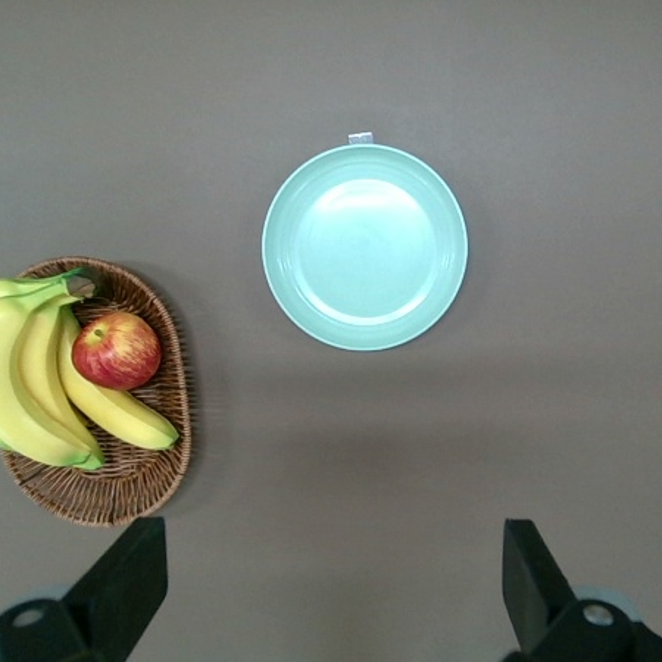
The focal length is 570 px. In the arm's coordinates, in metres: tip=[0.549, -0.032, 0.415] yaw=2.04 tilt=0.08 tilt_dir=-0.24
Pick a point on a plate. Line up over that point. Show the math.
Plate: pixel (365, 246)
Spot straight below the gripper: (384, 315)
Offset right in the picture ≈ -0.018 m
Offset up in the picture ≈ 0.069 m
Picture right, in the arm's axes = (cos(yaw), sin(yaw)) = (cos(2.04), sin(2.04)) = (-0.452, 0.892)
Picture up, in the arm's axes = (-sin(yaw), cos(yaw)) = (-0.892, -0.452)
Move = offset right × picture right + offset up × picture up = -0.018 × (-0.452, 0.892) + 0.069 × (-0.892, -0.452) = (-0.053, -0.047) m
Goal = tip + move = (0.549, -0.032) + (-0.053, -0.047) = (0.496, -0.079) m
Distance to move = √((-0.053)² + (-0.047)²) = 0.071 m
Lined up already (within 0.02 m)? 0.071 ≥ 0.02, so no
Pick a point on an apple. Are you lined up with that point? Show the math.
Apple: pixel (118, 349)
Spot straight below the gripper: (384, 315)
Offset right in the picture ≈ -0.245 m
Offset up in the picture ≈ -0.021 m
Picture right, in the arm's axes = (cos(yaw), sin(yaw)) = (cos(2.04), sin(2.04)) = (-0.452, 0.892)
Picture up, in the arm's axes = (-sin(yaw), cos(yaw)) = (-0.892, -0.452)
Move = offset right × picture right + offset up × picture up = -0.245 × (-0.452, 0.892) + (-0.021) × (-0.892, -0.452) = (0.129, -0.209) m
Goal = tip + move = (0.549, -0.032) + (0.129, -0.209) = (0.678, -0.241) m
Distance to move = √(0.129² + (-0.209)²) = 0.246 m
Lined up (within 0.02 m)? 0.246 ≥ 0.02, so no
